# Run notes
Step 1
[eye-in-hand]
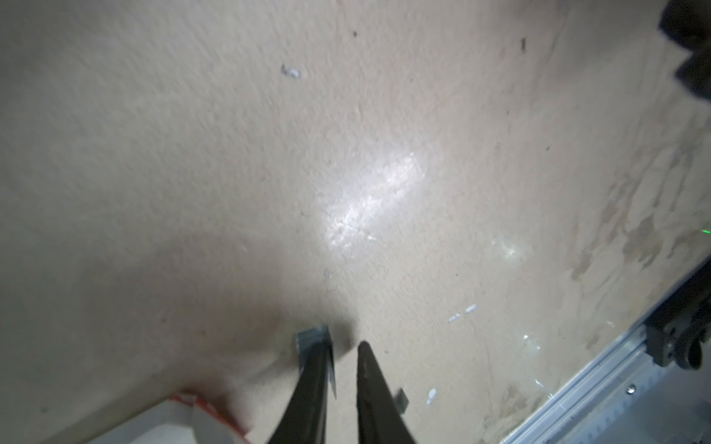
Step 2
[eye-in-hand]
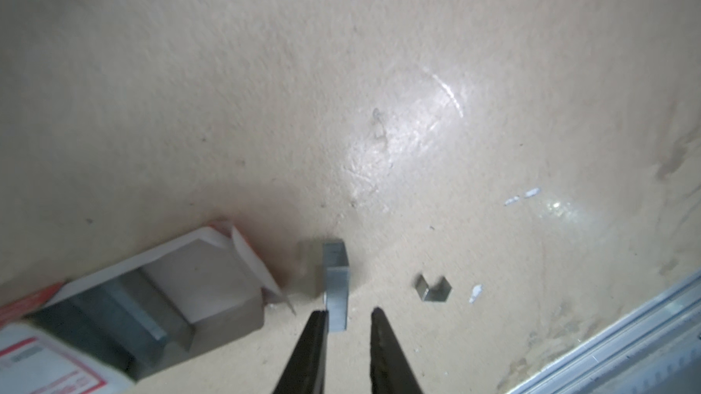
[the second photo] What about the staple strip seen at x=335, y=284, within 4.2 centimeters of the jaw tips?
Yes.
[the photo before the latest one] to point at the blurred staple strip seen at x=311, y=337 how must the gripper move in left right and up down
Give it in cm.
1 to the left; 1 up
